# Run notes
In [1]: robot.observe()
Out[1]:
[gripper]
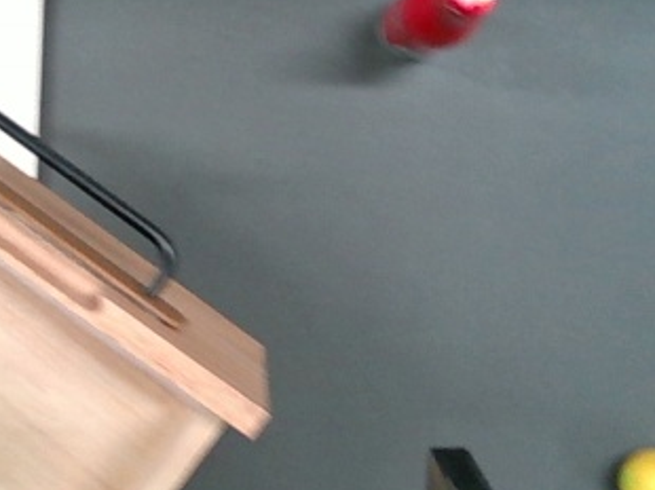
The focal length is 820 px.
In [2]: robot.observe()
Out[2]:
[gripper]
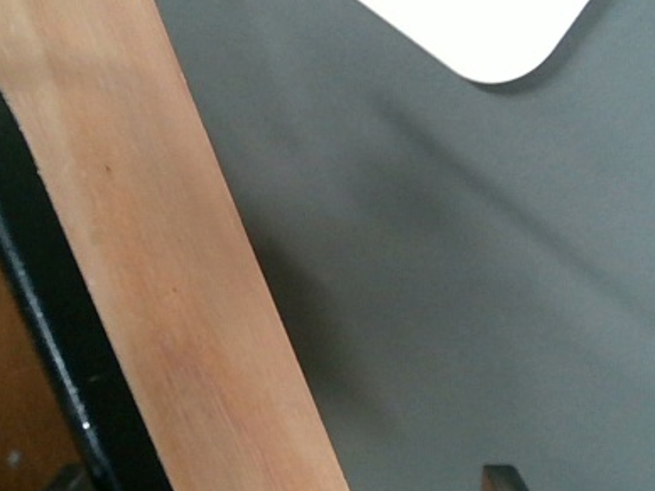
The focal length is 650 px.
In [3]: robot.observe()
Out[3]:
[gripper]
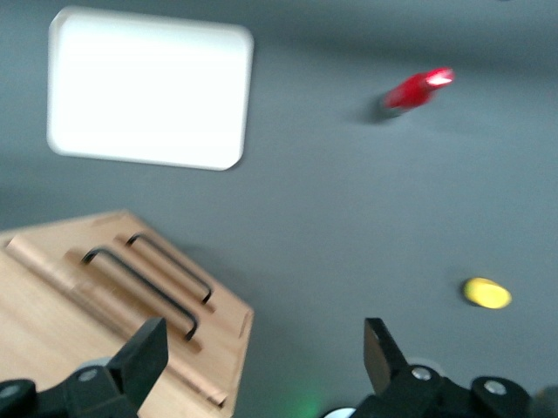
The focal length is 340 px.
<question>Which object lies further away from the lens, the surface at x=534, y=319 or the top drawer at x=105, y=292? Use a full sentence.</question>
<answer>Given the surface at x=534, y=319 and the top drawer at x=105, y=292, the farther one from the lens is the surface at x=534, y=319.</answer>
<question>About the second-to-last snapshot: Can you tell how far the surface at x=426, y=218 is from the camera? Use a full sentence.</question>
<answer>The distance between the camera and the surface at x=426, y=218 comes out to 37.1 cm.</answer>
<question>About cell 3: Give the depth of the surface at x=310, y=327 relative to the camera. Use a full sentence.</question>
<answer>Along the camera's viewing axis, the surface at x=310, y=327 is 71.8 cm out.</answer>
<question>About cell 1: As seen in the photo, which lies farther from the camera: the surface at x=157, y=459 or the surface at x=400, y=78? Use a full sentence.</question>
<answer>Between the surface at x=157, y=459 and the surface at x=400, y=78, the one lying at greater depth is the surface at x=400, y=78.</answer>
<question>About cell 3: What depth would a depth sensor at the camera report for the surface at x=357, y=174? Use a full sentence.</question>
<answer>Relative to the camera, the surface at x=357, y=174 sits at a depth of 67.6 cm.</answer>
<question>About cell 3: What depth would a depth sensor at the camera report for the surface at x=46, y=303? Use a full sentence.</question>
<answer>Seen from the camera, the surface at x=46, y=303 lies at a depth of 33.2 cm.</answer>
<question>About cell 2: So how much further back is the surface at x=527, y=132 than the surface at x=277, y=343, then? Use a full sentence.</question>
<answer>The depth of the surface at x=527, y=132 exceeds that of the surface at x=277, y=343 by 9.0 cm.</answer>
